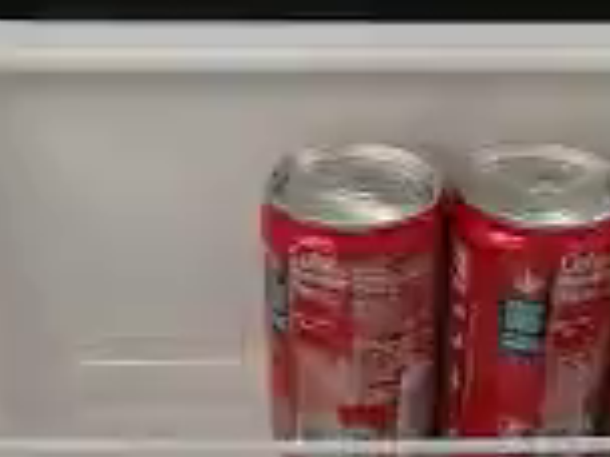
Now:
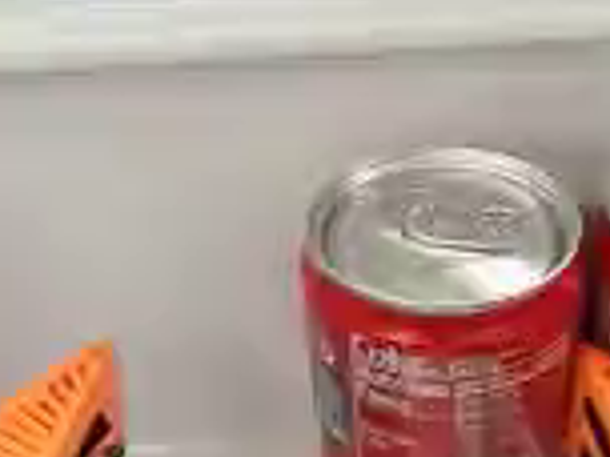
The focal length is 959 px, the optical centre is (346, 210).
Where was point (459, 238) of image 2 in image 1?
[363, 192]
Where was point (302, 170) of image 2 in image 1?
[269, 152]
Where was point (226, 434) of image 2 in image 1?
[202, 352]
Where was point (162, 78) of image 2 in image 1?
[177, 85]
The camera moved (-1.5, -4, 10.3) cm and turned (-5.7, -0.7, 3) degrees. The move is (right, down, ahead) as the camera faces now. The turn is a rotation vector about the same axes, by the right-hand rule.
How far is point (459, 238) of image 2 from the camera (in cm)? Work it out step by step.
In image 1: (363, 192)
Lens distortion: small
Corrected for the turn = (363, 192) rotated by (5.7, 0.7, -3) degrees = (371, 95)
Parallax in y = 95 - 238 = -143 px
Pixels from centre = 95 - 210 = -115 px
Depth = (focal length * move down - pixels from centre * move ahead) / parallax = (959 * (-4) - (-115) * 10.3) / (-143) = (-3836 - (-1184.5)) / (-143) = -2651.5 / (-143) = 18.5 cm
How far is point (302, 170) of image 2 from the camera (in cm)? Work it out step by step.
In image 1: (269, 152)
Lens distortion: small
Corrected for the turn = (269, 152) rotated by (5.7, 0.7, -3) degrees = (275, 59)
Parallax in y = 59 - 170 = -111 px
Pixels from centre = 59 - 210 = -151 px
Depth = (focal length * move down - pixels from centre * move ahead) / parallax = (959 * (-4) - (-151) * 10.3) / (-111) = (-3836 - (-1555.3)) / (-111) = -2280.7 / (-111) = 20.5 cm
